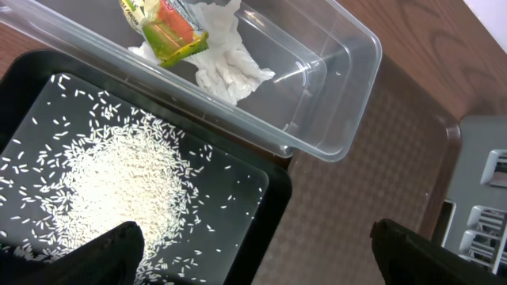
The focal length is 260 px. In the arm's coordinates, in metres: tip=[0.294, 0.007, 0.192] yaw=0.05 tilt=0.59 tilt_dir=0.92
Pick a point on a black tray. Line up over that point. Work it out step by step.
Black tray: at (41, 63)
Spot straight below the gripper: (179, 170)
Gap right in the picture ≈ -0.121 m
Gap up in the picture ≈ 0.100 m
Picture right, in the arm's axes = (cos(yaw), sin(yaw)) = (cos(0.05), sin(0.05)) = (0.999, 0.050)
Picture up, in the arm's axes = (-sin(yaw), cos(yaw)) = (-0.050, 0.999)
Move = gap right × picture right + gap up × picture up = -0.121 × (0.999, 0.050) + 0.100 × (-0.050, 0.999) = (-0.126, 0.094) m
Target = tip + move = (0.294, 0.007) + (-0.126, 0.094) = (0.168, 0.101) m
Distance to move = √((-0.126)² + 0.094²) = 0.157 m
Lined up to begin with (within 0.02 m)? 0.157 ≥ 0.02, so no
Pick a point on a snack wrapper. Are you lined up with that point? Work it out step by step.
Snack wrapper: at (161, 19)
Spot straight below the gripper: (179, 170)
Gap right in the picture ≈ -0.024 m
Gap up in the picture ≈ 0.137 m
Picture right, in the arm's axes = (cos(yaw), sin(yaw)) = (cos(0.05), sin(0.05)) = (0.999, 0.050)
Picture up, in the arm's axes = (-sin(yaw), cos(yaw)) = (-0.050, 0.999)
Move = gap right × picture right + gap up × picture up = -0.024 × (0.999, 0.050) + 0.137 × (-0.050, 0.999) = (-0.031, 0.136) m
Target = tip + move = (0.294, 0.007) + (-0.031, 0.136) = (0.263, 0.143) m
Distance to move = √((-0.031)² + 0.136²) = 0.139 m
Lined up (within 0.02 m)? 0.139 ≥ 0.02, so no
